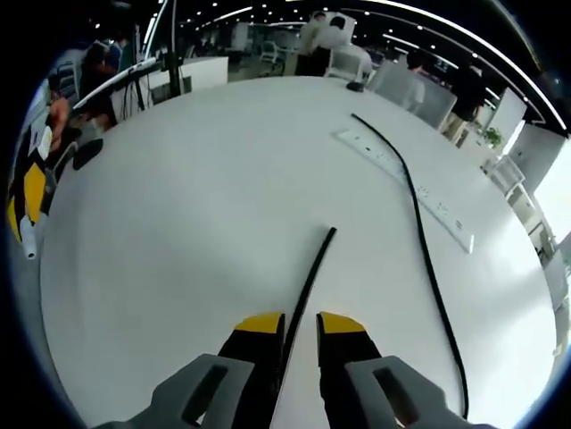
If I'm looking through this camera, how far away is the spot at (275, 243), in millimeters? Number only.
164
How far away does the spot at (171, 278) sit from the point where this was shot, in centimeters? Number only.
12.9
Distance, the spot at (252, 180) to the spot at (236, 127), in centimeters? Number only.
14.1
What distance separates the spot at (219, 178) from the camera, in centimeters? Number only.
20.2
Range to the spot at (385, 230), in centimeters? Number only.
19.2
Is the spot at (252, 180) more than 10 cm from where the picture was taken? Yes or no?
Yes.
